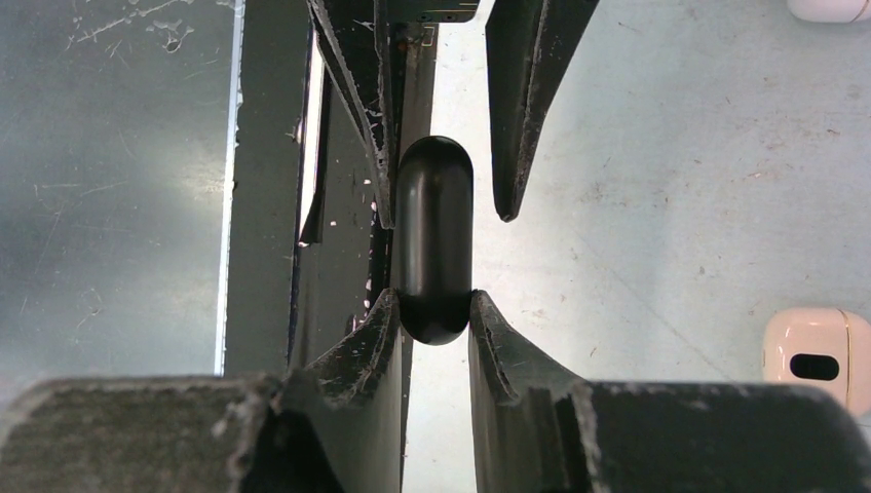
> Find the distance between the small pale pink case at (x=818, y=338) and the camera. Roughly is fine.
21 centimetres
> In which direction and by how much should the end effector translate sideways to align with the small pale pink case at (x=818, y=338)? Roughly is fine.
Right: 18 centimetres
